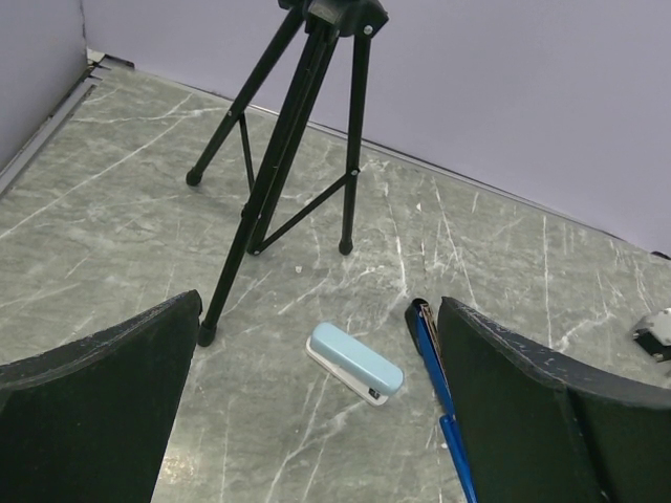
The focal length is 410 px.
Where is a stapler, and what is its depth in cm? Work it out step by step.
Location: (369, 374)
Edges: (311, 335), (394, 392)
Size in pixels = sqrt((394 - 311)**2 + (392 - 335)**2) = 101 px
Physical size ~ 10.0 cm
Depth = focal length * physical size / size in pixels = 410 * 10.0 / 101 = 40.6 cm
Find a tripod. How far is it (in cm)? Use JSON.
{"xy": [331, 20], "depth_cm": 25.0}
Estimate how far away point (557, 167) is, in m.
0.729
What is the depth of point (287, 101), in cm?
28.4
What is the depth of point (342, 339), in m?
0.425
